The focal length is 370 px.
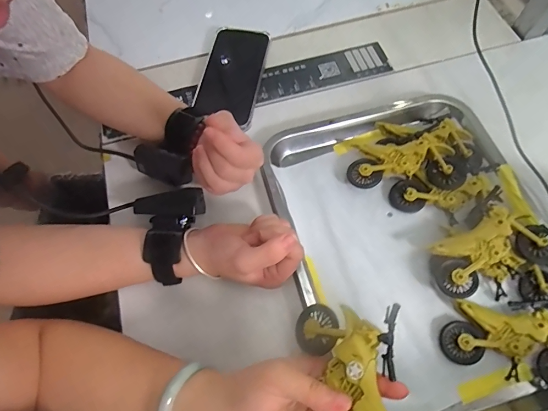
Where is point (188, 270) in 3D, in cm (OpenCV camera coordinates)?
(-8.4, 6.3, 35.9)

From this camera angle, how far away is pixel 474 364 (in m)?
0.354

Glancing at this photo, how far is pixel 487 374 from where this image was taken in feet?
1.154

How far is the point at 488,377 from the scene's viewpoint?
35.2 cm

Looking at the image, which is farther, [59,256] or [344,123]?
[344,123]

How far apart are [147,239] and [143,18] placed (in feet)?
1.404

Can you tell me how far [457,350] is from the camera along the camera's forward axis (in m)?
0.350

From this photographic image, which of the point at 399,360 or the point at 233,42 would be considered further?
the point at 233,42

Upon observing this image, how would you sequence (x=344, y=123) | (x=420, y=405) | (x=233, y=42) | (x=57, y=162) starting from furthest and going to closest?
(x=57, y=162) → (x=233, y=42) → (x=344, y=123) → (x=420, y=405)

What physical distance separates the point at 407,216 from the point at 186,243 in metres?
0.241

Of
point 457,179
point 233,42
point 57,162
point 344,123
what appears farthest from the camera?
point 57,162

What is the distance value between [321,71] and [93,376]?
1.459 ft

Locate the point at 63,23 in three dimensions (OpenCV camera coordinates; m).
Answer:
(-0.236, -0.203, 0.407)

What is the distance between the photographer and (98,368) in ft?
1.051

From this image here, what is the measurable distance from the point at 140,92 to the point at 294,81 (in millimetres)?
214

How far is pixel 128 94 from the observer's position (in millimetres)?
505

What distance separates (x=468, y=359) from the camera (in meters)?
0.350

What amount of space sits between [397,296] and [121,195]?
33.1 centimetres

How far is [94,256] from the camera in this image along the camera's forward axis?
0.352 meters

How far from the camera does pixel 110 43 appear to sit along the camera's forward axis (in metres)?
0.624

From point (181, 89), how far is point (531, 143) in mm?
449

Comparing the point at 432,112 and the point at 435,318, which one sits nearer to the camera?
the point at 435,318

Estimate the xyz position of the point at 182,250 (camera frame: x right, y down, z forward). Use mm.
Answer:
(-88, 44, 356)
